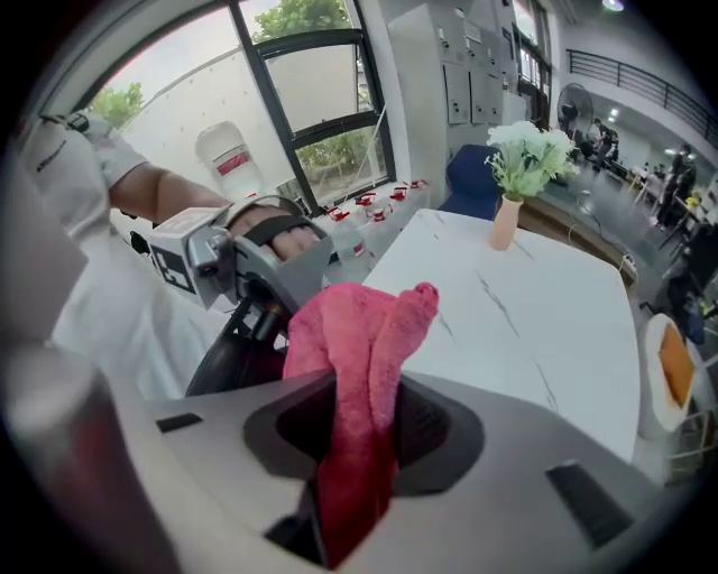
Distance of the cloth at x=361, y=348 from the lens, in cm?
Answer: Somewhere near 8.9 cm.
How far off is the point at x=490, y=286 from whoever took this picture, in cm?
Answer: Around 30.6 cm.
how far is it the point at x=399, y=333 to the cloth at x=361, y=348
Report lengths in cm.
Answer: Looks like 2.3 cm.
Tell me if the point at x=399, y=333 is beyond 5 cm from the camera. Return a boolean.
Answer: true
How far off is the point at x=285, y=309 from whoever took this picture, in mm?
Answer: Depth: 139 mm.
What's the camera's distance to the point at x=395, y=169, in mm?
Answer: Looks like 1591 mm.
